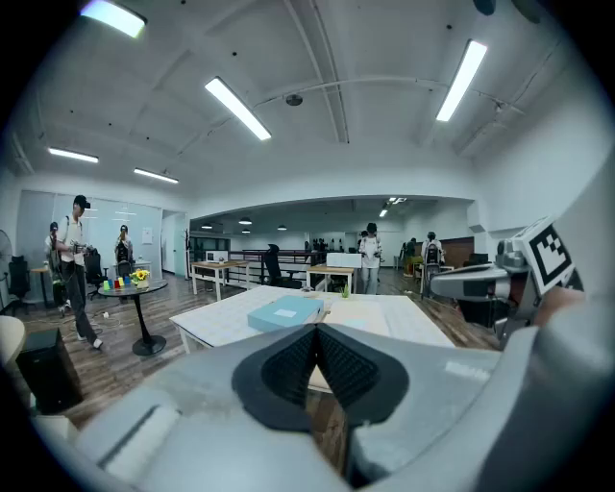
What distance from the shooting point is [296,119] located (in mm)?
2271

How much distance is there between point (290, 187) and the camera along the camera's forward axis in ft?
9.985

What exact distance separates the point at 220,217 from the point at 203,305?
437.8 cm

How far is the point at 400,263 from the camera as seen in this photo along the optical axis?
213.60 inches

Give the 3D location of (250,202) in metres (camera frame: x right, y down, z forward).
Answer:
(-1.563, -1.249, 3.401)

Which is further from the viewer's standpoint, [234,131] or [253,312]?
[234,131]

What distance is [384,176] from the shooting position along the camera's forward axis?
8.011ft

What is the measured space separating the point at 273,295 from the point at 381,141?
3.398 metres

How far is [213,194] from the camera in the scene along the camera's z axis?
12.646 feet

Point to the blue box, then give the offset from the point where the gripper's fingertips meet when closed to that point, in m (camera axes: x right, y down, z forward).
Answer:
(285, 311), offset (-0.125, 0.214, 0.501)

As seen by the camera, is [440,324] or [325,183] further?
[325,183]

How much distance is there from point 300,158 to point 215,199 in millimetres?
2879

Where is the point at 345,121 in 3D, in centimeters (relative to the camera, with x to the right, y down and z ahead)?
(58.4, -229.4, 201.8)

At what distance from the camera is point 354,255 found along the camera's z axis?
2404mm

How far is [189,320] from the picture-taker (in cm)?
53.3

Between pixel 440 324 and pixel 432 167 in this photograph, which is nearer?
pixel 440 324

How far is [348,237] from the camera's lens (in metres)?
5.670

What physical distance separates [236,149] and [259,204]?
1.649m
